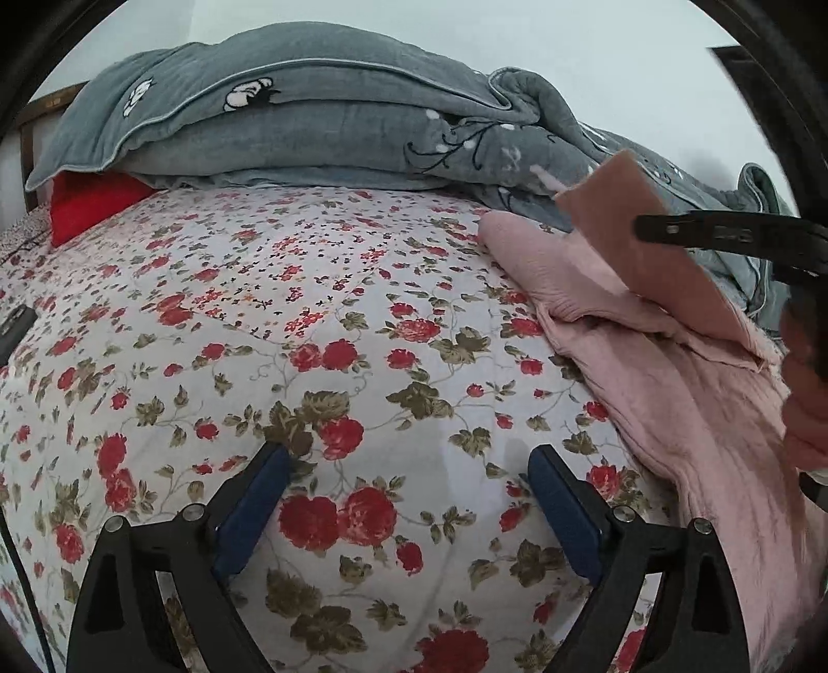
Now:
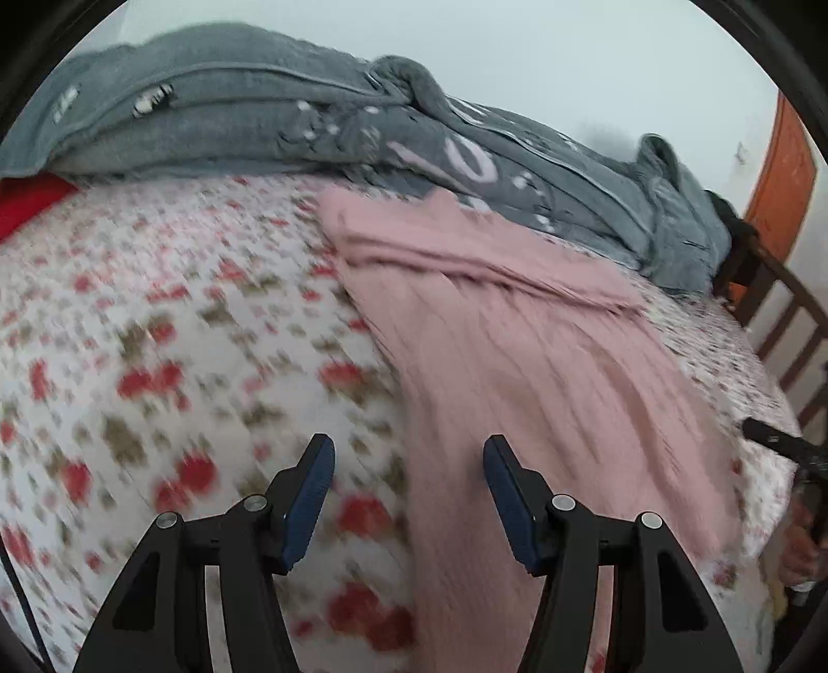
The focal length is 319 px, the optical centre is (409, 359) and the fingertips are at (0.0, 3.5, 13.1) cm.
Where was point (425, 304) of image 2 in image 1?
[657, 378]
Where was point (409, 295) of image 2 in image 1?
[639, 368]
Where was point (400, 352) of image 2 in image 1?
[671, 459]
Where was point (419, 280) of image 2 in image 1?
[632, 344]
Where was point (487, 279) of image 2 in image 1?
[675, 339]
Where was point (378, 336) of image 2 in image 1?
[627, 429]
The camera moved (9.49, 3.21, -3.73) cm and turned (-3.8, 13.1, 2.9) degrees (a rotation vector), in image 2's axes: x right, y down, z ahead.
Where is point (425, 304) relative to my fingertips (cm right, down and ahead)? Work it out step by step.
In image 1: (657, 378)
Lens distortion: too large to triangulate
Depth ≈ 20.8 cm
Right of the camera = (x − centre x) × depth / focal length = (425 − 409) × 20.8 / 319 = 1.0 cm
Down from the camera = (y − centre y) × depth / focal length = (304 − 359) × 20.8 / 319 = -3.6 cm
Offset = (right, down, depth) − fingertips = (1.0, -3.6, 20.8) − (0.0, 3.5, 13.1) = (1.0, -7.1, 7.7) cm
Between the fingers? no
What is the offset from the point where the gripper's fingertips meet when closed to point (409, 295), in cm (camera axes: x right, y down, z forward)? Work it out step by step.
In image 1: (639, 368)
Lens distortion: too large to triangulate
Depth ≈ 21.4 cm
Right of the camera = (x − centre x) × depth / focal length = (409 − 409) × 21.4 / 319 = 0.0 cm
Down from the camera = (y − centre y) × depth / focal length = (295 − 359) × 21.4 / 319 = -4.3 cm
Offset = (right, down, depth) − fingertips = (0.0, -4.3, 21.4) − (0.0, 3.5, 13.1) = (0.0, -7.8, 8.3) cm
Between the fingers? no
